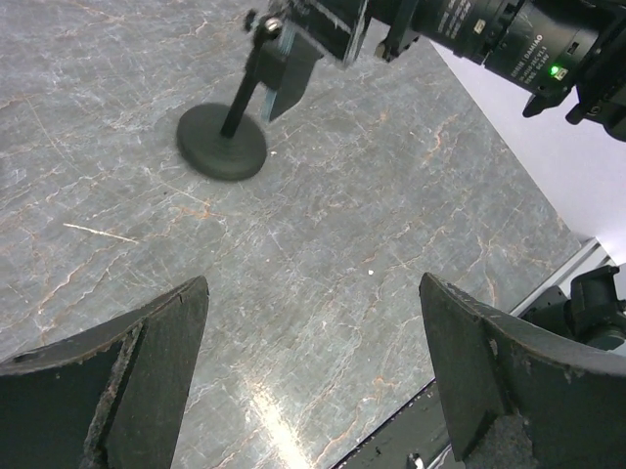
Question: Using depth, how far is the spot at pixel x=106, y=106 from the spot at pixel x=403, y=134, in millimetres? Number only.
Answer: 438

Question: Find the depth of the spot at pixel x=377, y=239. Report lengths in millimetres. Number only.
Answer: 520

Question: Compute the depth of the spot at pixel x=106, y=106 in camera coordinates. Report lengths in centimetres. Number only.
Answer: 44.2

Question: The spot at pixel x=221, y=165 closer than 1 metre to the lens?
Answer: Yes

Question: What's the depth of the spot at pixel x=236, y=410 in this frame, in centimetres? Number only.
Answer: 36.1

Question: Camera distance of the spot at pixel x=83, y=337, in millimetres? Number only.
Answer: 88

